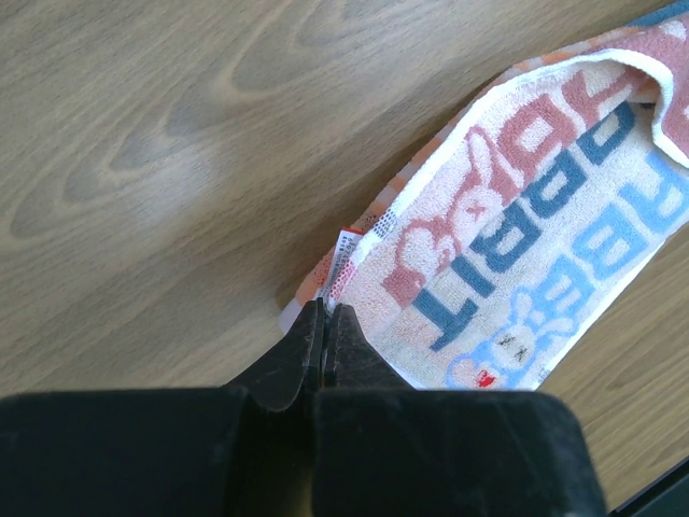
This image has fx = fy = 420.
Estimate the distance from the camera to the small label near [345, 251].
16.4 centimeters.
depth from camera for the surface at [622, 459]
31.0 centimeters.
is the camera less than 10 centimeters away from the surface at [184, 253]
No.
